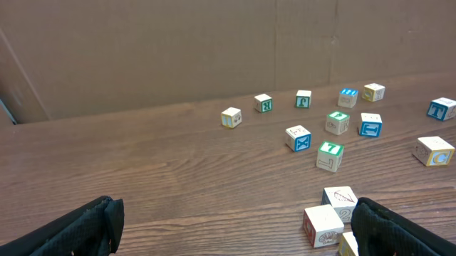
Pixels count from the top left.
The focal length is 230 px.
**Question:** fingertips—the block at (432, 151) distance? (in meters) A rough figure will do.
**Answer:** Around 0.36 m.

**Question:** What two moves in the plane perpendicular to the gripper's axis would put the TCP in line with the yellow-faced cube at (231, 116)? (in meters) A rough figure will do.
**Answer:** Right: 0.01 m, then down: 0.11 m.

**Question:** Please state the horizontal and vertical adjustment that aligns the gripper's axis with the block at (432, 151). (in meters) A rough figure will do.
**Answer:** Right: 0.28 m, then down: 0.10 m.

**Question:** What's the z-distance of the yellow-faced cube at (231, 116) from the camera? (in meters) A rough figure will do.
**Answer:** Around 0.46 m.

